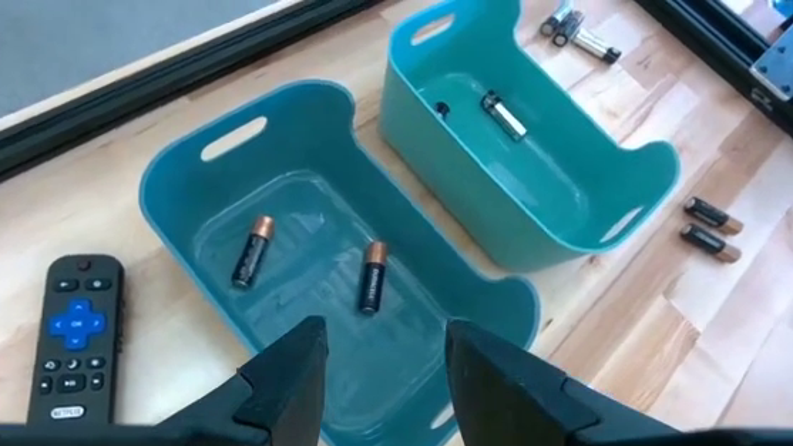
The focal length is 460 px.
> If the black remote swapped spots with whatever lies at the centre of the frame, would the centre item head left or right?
Left
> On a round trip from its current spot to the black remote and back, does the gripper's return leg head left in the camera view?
No
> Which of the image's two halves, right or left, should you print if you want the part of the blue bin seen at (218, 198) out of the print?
Right
